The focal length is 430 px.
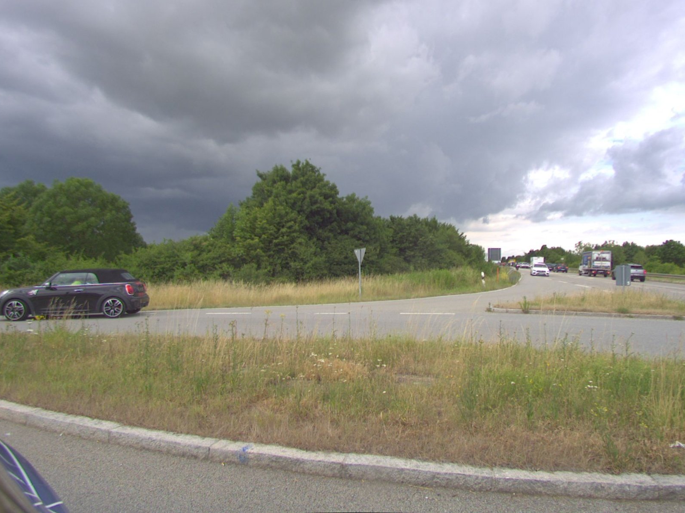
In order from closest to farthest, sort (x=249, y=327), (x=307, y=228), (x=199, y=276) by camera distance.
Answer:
(x=249, y=327)
(x=199, y=276)
(x=307, y=228)

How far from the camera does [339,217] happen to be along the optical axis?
117 ft

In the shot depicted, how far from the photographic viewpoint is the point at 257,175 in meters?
36.5

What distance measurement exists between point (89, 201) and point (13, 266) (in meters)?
8.36

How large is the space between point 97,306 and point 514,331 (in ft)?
36.3

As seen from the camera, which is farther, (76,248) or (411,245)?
(411,245)

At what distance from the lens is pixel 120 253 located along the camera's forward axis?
29.2 m

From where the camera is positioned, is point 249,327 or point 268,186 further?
point 268,186

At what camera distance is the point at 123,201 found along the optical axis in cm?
3323

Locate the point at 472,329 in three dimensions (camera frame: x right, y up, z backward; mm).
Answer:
(2856, -1561, -9326)

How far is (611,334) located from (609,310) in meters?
3.52

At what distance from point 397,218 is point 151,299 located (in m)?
30.4

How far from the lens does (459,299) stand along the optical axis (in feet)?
60.1

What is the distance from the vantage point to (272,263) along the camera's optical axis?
29.5 m

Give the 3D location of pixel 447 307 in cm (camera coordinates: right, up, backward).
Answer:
(358, -169, -1439)

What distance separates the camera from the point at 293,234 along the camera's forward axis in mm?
31789

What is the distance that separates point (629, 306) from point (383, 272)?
72.4ft

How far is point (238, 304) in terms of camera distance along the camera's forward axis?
18.1 m

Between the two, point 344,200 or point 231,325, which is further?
point 344,200

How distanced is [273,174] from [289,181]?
5.68 ft

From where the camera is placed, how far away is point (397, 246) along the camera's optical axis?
3954 centimetres

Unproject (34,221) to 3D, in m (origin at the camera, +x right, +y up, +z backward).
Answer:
(-21.08, 2.34, -30.04)

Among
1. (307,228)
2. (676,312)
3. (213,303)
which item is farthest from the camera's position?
(307,228)
